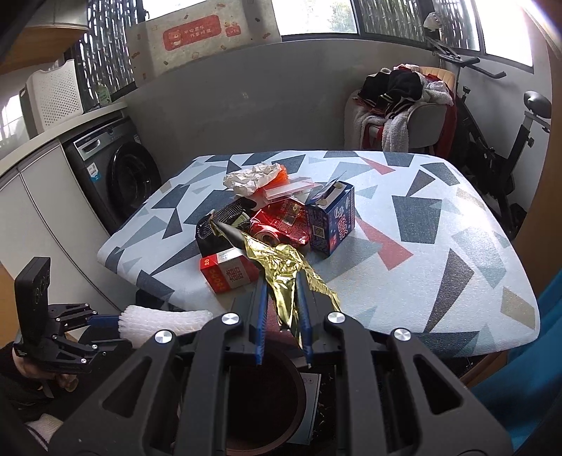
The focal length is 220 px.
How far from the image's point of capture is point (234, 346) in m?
0.067

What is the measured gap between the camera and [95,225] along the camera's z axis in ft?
2.307

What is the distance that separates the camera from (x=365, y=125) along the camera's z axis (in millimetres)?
1049

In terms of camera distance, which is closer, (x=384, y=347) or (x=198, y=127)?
(x=384, y=347)

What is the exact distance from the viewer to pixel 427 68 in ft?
2.560

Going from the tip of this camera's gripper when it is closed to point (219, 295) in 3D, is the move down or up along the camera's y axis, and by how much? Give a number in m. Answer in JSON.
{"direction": "down", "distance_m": 0.069}

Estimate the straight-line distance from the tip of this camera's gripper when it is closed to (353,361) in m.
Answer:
0.078

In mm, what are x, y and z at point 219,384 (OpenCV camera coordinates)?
(-17, 45, 47)

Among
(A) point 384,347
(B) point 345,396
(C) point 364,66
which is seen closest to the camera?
(B) point 345,396

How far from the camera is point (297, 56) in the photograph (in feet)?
3.278

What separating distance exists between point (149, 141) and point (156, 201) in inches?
33.42

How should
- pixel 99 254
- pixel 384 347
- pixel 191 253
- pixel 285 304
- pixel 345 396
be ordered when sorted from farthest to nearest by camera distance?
pixel 99 254
pixel 191 253
pixel 285 304
pixel 384 347
pixel 345 396

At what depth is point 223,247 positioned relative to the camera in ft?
1.111

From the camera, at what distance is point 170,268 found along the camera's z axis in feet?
1.188

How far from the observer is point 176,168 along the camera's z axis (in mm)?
1304

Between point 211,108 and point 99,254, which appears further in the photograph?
point 211,108

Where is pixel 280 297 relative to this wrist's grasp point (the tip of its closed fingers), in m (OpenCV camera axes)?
(-0.001, 0.002, -0.019)

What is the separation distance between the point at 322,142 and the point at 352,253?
1.228 m

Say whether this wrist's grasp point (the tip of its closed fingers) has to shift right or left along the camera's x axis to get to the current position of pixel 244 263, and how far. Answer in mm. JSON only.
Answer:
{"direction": "left", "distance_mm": 50}

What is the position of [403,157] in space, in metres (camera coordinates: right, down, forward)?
(0.366, -0.203, 0.551)

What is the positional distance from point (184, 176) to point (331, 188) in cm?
59.9

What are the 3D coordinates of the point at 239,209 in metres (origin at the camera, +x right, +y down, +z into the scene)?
(-0.076, -0.029, 0.389)

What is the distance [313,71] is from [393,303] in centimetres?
133.0

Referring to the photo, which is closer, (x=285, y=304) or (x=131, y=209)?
(x=285, y=304)

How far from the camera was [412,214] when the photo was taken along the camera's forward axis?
13.97 inches

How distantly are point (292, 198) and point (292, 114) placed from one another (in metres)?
1.090

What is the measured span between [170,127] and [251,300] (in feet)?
4.621
